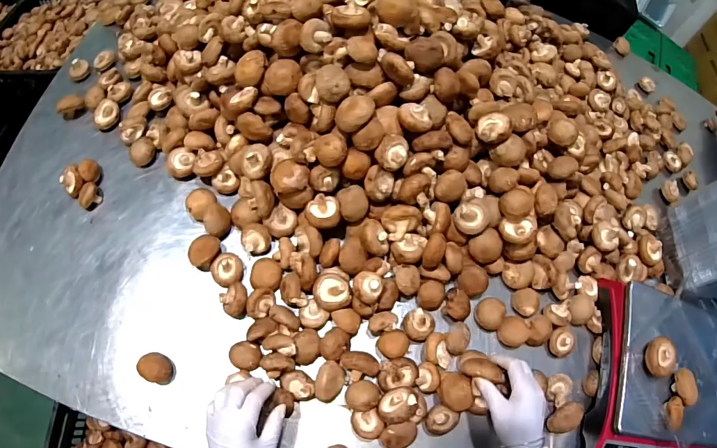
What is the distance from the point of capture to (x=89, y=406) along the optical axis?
478 millimetres

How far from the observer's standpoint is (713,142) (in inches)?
35.81

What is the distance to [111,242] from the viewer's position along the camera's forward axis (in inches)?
22.86

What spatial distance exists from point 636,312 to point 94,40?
1.105 metres

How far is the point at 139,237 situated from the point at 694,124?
1365 millimetres

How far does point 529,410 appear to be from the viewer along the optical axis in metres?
0.426

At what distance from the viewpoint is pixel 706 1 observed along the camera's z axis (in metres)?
1.454

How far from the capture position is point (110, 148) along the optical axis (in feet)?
2.200

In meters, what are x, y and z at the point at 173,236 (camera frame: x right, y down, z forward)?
(-0.274, 0.012, 0.595)

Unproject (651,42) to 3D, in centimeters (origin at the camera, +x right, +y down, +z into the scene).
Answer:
(123.2, -85.2, 142.5)

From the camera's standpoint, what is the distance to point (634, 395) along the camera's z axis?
1.482 ft

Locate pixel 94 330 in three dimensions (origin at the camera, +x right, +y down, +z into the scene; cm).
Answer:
(-38.6, 13.7, 52.2)

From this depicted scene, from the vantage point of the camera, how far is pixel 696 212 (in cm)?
58.2

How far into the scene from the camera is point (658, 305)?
0.523 meters
